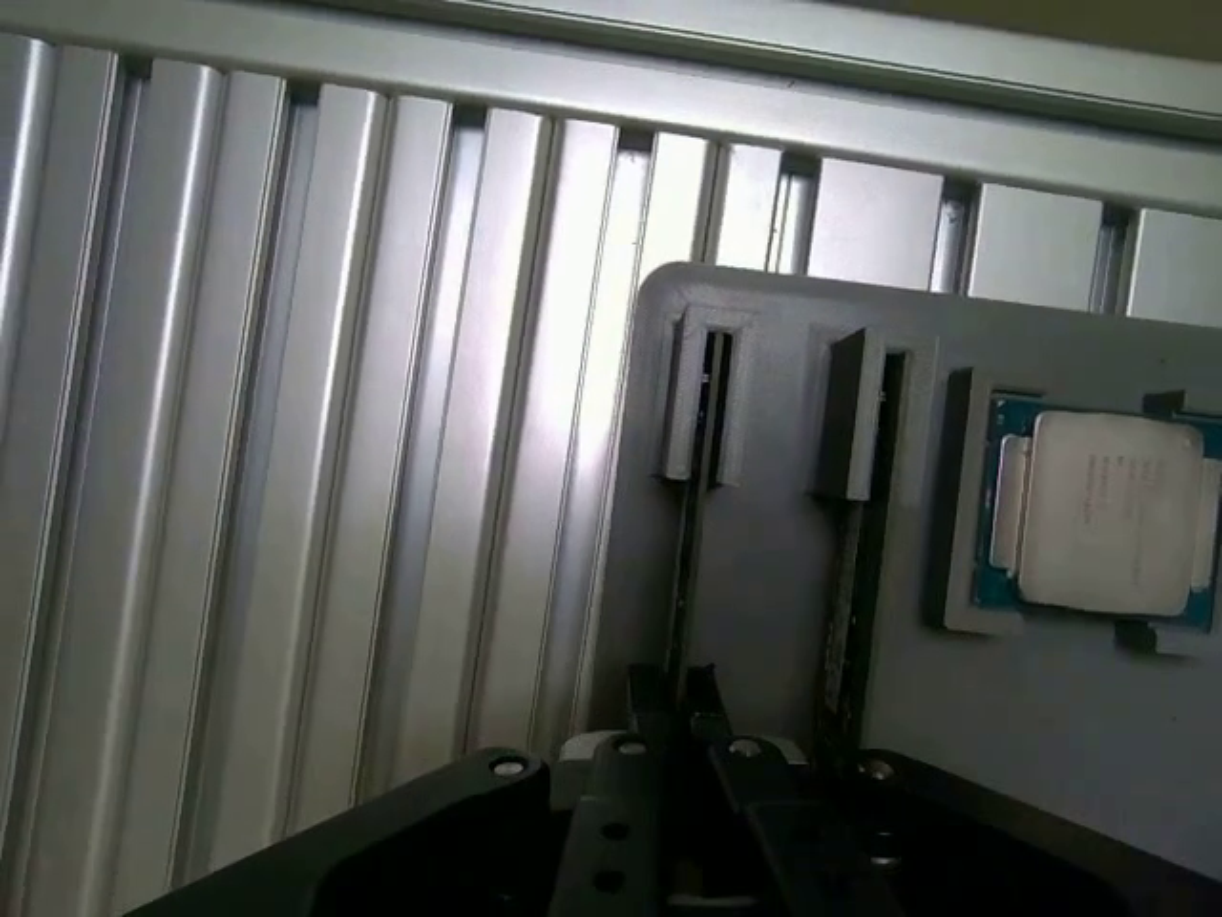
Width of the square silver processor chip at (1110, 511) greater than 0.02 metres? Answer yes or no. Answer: Yes.
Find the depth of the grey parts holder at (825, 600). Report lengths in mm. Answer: It's about 173 millimetres away.
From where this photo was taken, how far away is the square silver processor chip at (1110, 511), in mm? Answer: Depth: 160 millimetres.
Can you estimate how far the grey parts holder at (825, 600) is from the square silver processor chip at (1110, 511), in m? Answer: The distance is about 0.063 metres.
